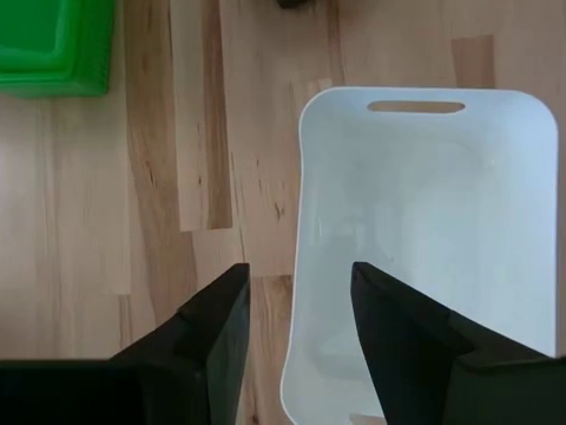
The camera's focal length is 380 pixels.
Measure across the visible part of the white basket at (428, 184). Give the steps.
Physical size: about 16.6 cm
Edges: (297, 255), (555, 259)
Size in pixels = sqrt((555 - 297)^2 + (259 - 255)^2) = 258 px
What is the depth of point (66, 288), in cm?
32.9
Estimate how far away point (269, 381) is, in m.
0.299
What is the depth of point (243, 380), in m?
0.301
